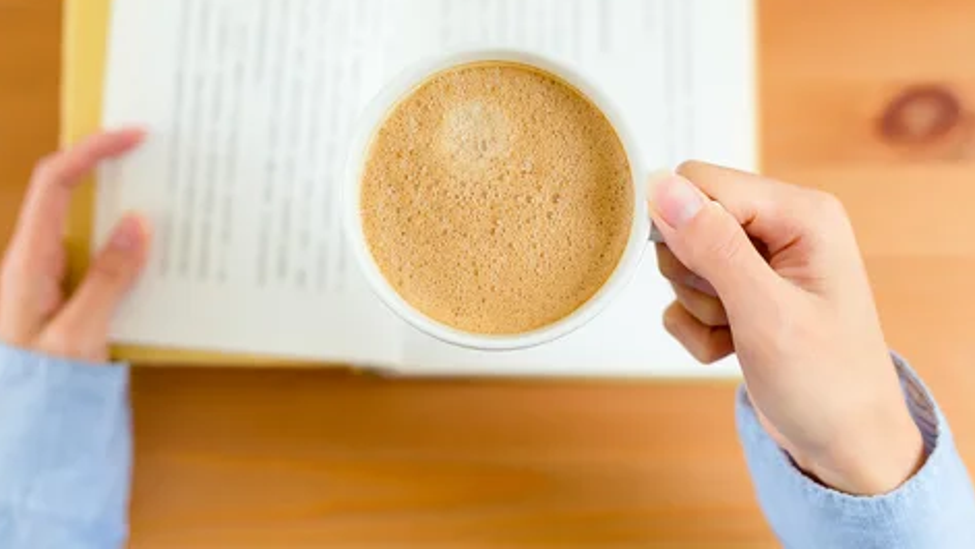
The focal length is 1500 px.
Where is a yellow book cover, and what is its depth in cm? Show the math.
Location: (342, 15)
Endpoints: (63, 71), (752, 27)
Span in the image = √((752 - 63)² + (71 - 27)²) = 690 px
Actual span ≈ 26.1 cm
Depth = focal length · actual span / span in the image = 1500 · 26.1 / 690 = 56.7 cm
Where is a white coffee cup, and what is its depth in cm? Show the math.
Location: (381, 280)
Endpoints: (361, 114), (622, 289)
Span in the image = √((622 - 361)² + (289 - 114)²) = 314 px
Actual span ≈ 9.2 cm
Depth = focal length · actual span / span in the image = 1500 · 9.2 / 314 = 43.9 cm
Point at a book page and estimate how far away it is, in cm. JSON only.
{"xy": [251, 71], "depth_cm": 56.4}
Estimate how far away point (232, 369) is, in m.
0.57
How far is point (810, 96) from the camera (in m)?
0.57
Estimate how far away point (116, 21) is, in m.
0.57
